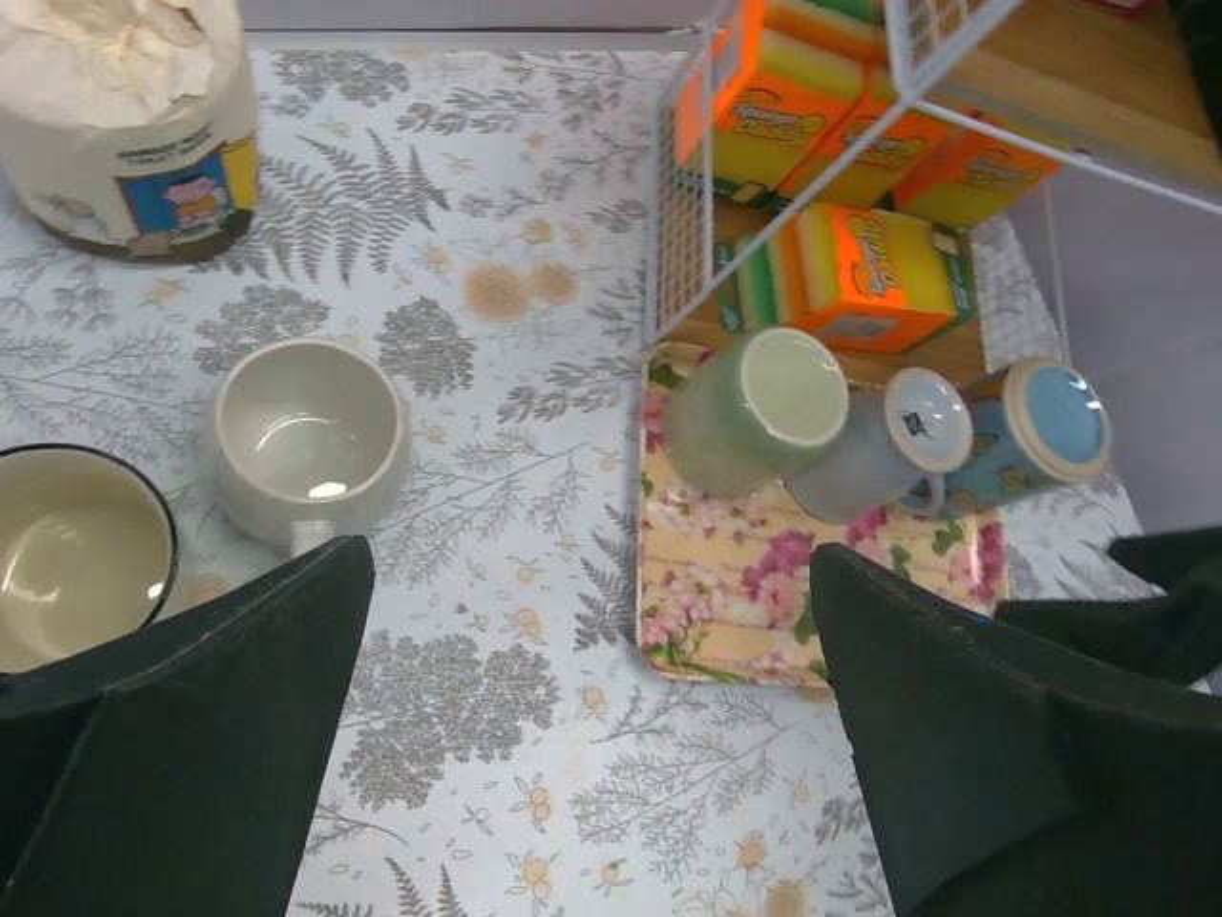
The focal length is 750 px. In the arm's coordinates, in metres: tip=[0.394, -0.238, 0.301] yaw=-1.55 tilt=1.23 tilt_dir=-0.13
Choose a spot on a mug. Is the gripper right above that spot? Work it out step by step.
Mug: pixel (308, 421)
Going straight down, the gripper lands at: (394, 655)
Error right in the picture ≈ -0.057 m
Error up in the picture ≈ 0.123 m
Picture right, in the arm's axes = (cos(yaw), sin(yaw)) = (cos(-1.55), sin(-1.55)) = (0.021, -1.000)
Picture up, in the arm's axes = (-sin(yaw), cos(yaw)) = (1.000, 0.021)
Move = error right × picture right + error up × picture up = -0.057 × (0.021, -1.000) + 0.123 × (1.000, 0.021) = (0.122, 0.060) m
Target = tip + move = (0.394, -0.238) + (0.122, 0.060) = (0.516, -0.178) m
Distance to move = √(0.122² + 0.060²) = 0.136 m
Lined up (within 0.02 m)? 0.136 ≥ 0.02, so no
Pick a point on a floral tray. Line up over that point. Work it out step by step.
Floral tray: pixel (722, 593)
Going straight down, the gripper lands at: (394, 655)
Error right in the picture ≈ 0.196 m
Error up in the picture ≈ 0.044 m
Picture right, in the arm's axes = (cos(yaw), sin(yaw)) = (cos(-1.55), sin(-1.55)) = (0.021, -1.000)
Picture up, in the arm's axes = (-sin(yaw), cos(yaw)) = (1.000, 0.021)
Move = error right × picture right + error up × picture up = 0.196 × (0.021, -1.000) + 0.044 × (1.000, 0.021) = (0.048, -0.195) m
Target = tip + move = (0.394, -0.238) + (0.048, -0.195) = (0.442, -0.433) m
Distance to move = √(0.048² + (-0.195)²) = 0.201 m
Lined up already (within 0.02 m)? 0.201 ≥ 0.02, so no
